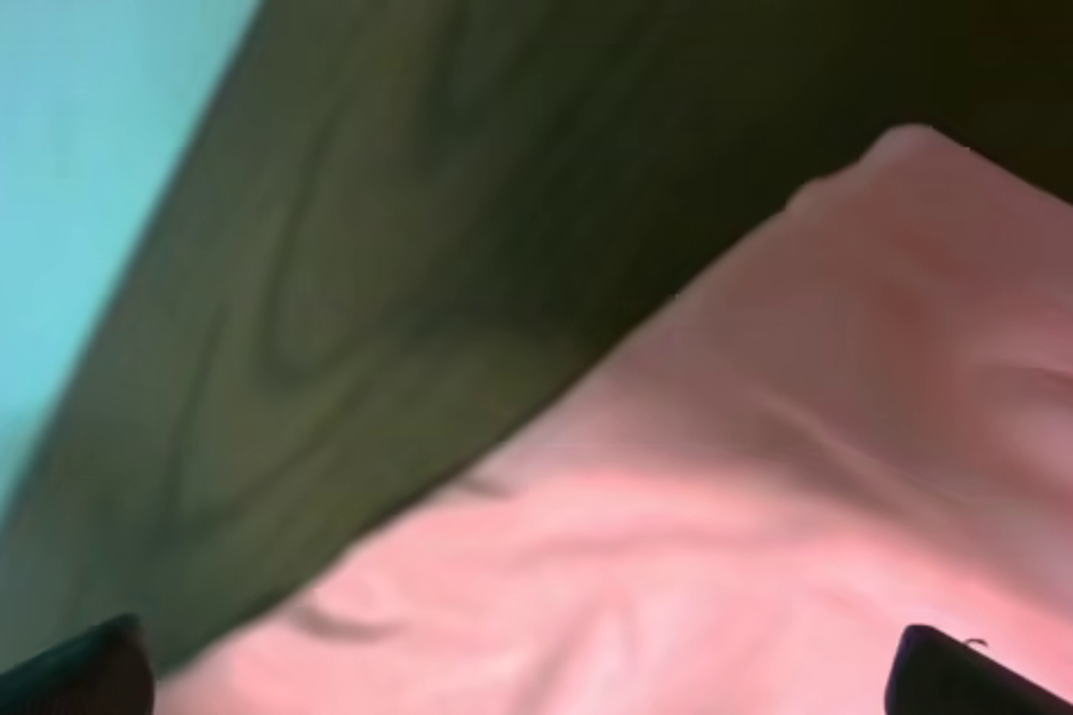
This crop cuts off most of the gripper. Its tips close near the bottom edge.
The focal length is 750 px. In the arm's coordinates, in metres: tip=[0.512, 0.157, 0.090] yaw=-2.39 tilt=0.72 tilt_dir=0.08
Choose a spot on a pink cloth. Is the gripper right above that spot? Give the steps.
Pink cloth: pixel (920, 428)
Going straight down, the gripper lands at: (749, 561)
Gap right in the image ≈ 0.034 m
Gap up in the image ≈ 0.031 m
Image right, in the arm's axes = (cos(yaw), sin(yaw)) = (cos(-2.39), sin(-2.39)) = (-0.731, -0.683)
Image up, in the arm's axes = (-sin(yaw), cos(yaw)) = (0.683, -0.731)
Move = gap right × image right + gap up × image up = 0.034 × (-0.731, -0.683) + 0.031 × (0.683, -0.731) = (-0.004, -0.046) m
Target = tip + move = (0.512, 0.157) + (-0.004, -0.046) = (0.508, 0.111) m
Length of the move = √((-0.004)² + (-0.046)²) = 0.046 m
Lined up (within 0.02 m)? 0.046 ≥ 0.02, so no
